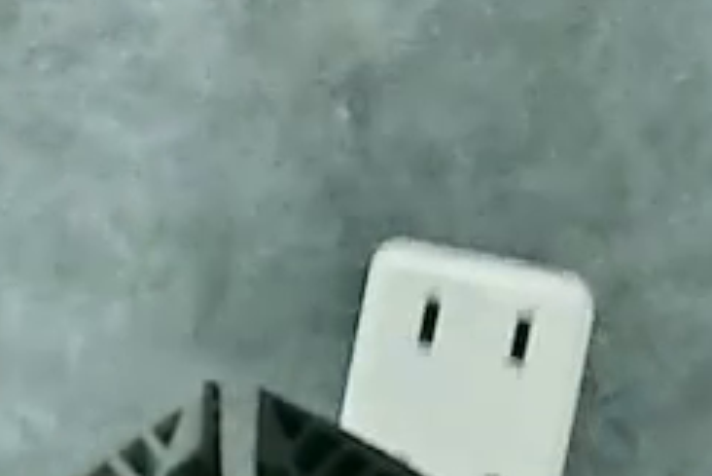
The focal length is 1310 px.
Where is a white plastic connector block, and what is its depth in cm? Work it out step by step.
Pixel: (471, 348)
Edges: (348, 371), (574, 416)
Size in the image = sqrt((574 - 348)^2 + (416 - 371)^2) = 230 px
Physical size ≈ 3.0 cm
Distance = focal length * physical size / size in the image = 1310 * 3.0 / 230 = 17.1 cm
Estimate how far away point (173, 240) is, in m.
0.19
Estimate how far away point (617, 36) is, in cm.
20.5
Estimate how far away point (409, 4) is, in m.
0.20
